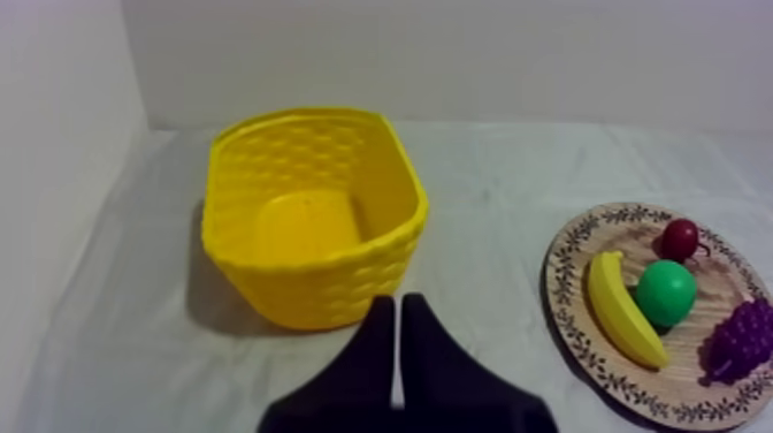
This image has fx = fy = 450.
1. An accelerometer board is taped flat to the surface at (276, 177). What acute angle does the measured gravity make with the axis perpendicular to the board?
~82°
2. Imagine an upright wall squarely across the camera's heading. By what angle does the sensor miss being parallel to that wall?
~42°
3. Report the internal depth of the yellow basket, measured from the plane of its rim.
~4.4 inches
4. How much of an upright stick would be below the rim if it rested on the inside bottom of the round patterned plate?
~0.5 inches
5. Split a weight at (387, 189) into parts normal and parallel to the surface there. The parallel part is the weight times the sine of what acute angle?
~78°
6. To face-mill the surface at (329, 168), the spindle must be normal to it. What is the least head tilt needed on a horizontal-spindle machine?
~10°
